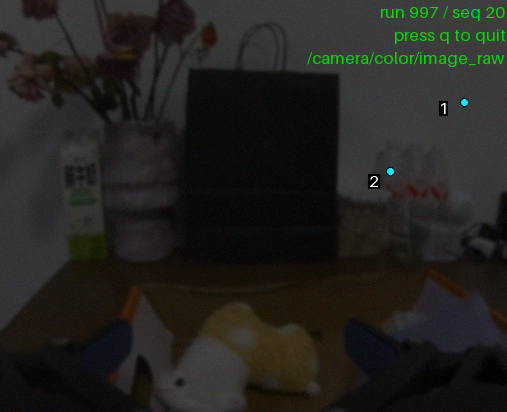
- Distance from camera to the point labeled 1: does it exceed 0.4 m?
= yep
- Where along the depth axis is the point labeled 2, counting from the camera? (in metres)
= 0.641
